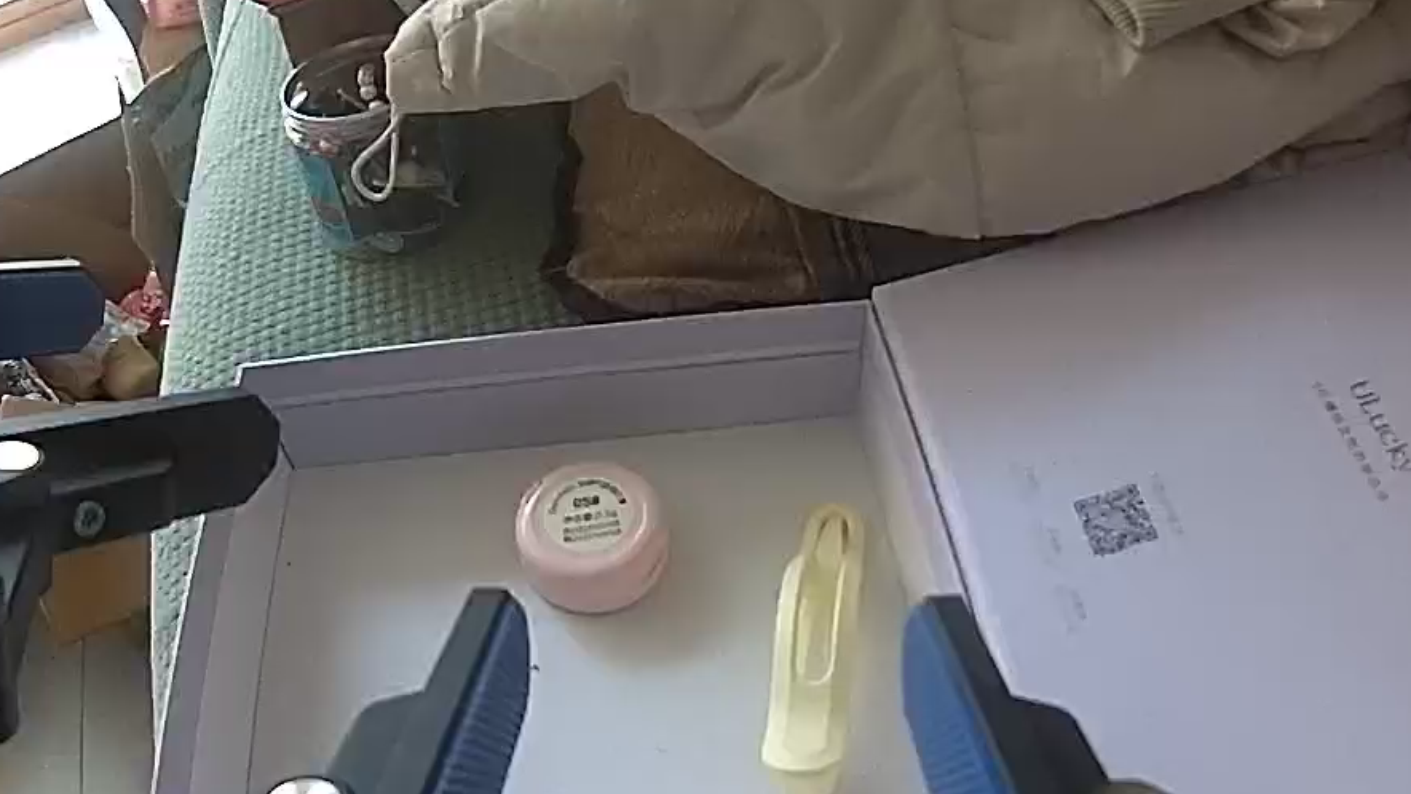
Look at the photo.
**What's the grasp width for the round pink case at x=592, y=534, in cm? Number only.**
4.9

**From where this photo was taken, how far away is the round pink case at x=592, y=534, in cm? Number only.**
30.5

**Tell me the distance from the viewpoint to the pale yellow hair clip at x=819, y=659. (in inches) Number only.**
10.3

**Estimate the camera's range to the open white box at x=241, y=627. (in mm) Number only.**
284

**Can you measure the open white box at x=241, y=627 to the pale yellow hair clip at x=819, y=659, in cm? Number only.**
18.4

